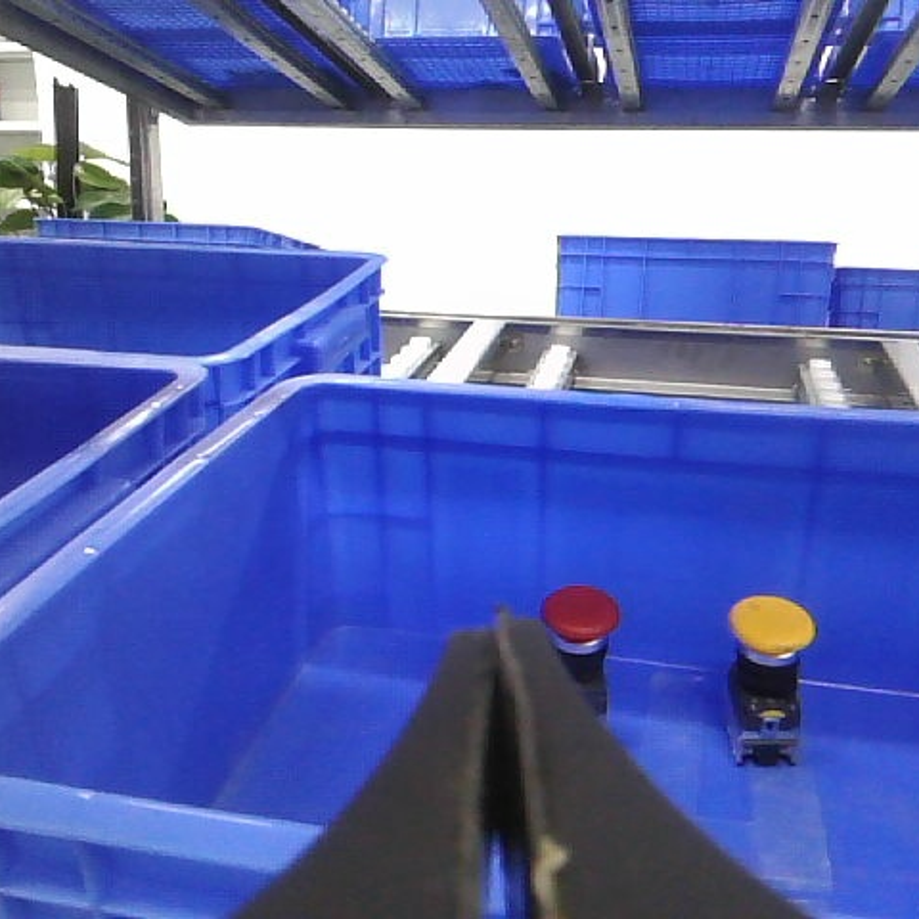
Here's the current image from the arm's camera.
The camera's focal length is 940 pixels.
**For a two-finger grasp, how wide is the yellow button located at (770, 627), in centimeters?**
3.9 cm

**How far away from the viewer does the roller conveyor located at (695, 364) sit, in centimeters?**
It's 120.2 cm away.

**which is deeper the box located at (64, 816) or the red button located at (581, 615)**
I think the red button.

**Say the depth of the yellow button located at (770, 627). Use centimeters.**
Roughly 44.3 cm from the viewpoint.

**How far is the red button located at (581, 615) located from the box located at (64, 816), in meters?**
Estimated: 0.272 m.

